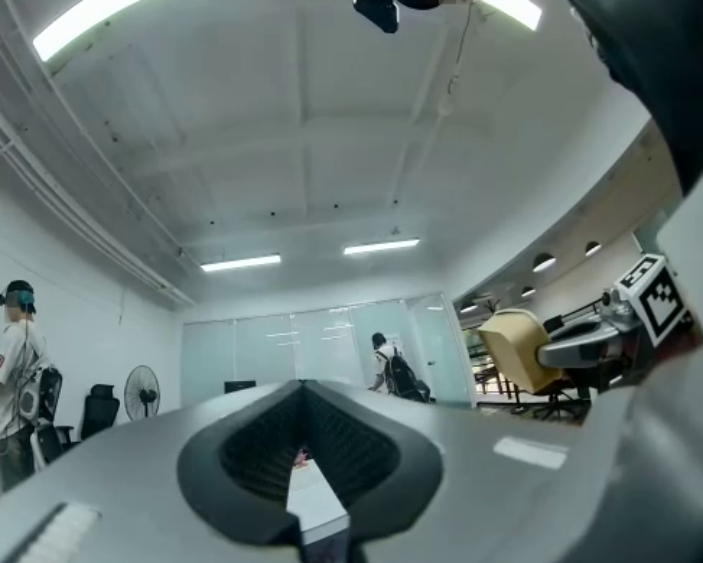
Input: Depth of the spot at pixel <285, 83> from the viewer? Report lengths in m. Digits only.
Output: 1.79
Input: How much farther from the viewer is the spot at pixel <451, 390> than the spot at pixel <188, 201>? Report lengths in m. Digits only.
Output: 1.72
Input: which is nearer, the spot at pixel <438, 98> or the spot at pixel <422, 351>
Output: spot at pixel <438, 98>
